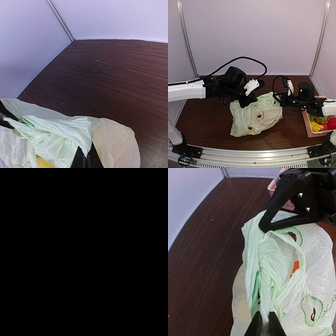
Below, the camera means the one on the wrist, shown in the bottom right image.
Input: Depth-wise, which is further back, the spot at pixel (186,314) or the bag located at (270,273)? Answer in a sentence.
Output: The spot at pixel (186,314) is deeper.
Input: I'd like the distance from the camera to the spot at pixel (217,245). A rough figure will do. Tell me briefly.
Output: Depth: 39 centimeters.
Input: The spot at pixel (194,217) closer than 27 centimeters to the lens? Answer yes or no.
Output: No.
